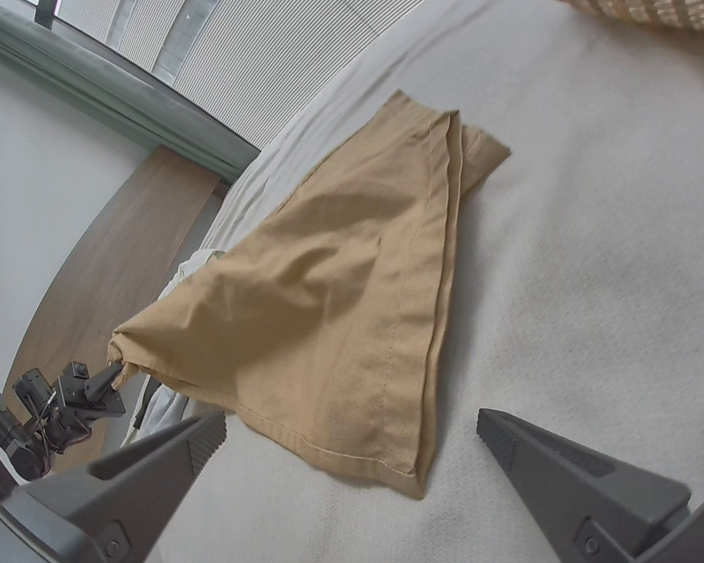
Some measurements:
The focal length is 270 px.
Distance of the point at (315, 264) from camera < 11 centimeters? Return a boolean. False
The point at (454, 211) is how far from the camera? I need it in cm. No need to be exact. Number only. 13
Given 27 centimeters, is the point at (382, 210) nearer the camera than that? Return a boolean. True
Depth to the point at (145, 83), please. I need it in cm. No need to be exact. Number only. 91
